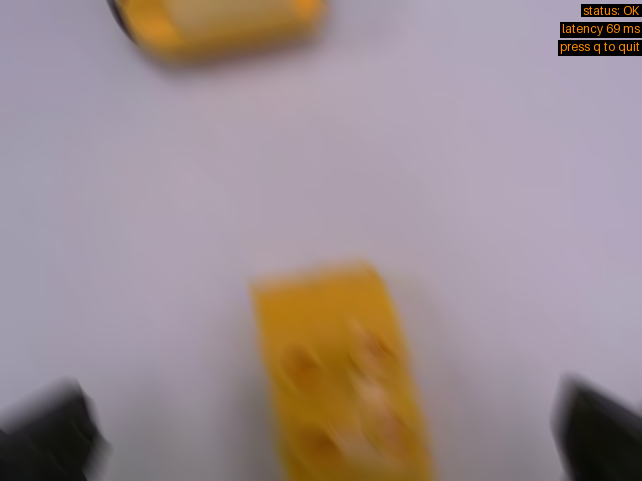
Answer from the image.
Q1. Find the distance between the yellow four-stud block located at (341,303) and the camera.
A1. 112 millimetres

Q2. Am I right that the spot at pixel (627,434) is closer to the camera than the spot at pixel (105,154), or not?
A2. yes

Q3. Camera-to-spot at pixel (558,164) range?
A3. 148 millimetres

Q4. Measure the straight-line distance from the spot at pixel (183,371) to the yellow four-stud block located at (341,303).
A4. 47 millimetres

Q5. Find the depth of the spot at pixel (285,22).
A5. 135 millimetres

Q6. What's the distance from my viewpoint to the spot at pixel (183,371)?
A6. 127 millimetres

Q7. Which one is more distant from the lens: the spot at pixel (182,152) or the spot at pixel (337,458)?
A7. the spot at pixel (182,152)

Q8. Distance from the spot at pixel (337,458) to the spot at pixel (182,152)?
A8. 91 millimetres

